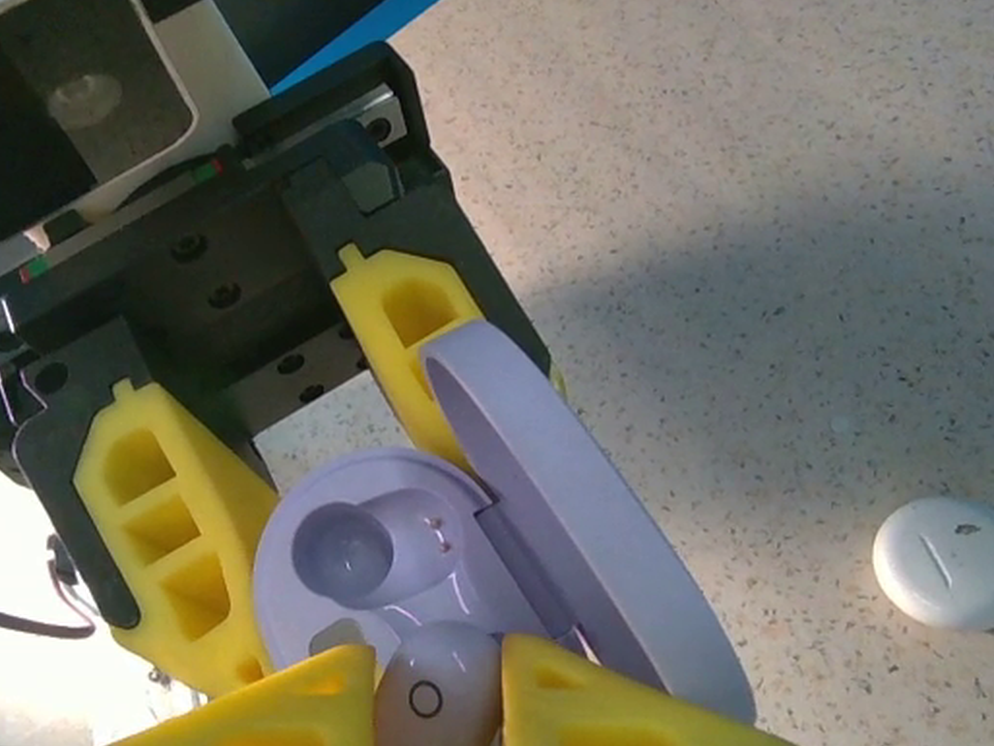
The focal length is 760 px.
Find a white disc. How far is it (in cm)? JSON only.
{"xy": [952, 562], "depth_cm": 26.9}
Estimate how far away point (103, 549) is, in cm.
11.9
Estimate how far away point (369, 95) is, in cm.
14.3
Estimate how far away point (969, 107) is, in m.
0.363
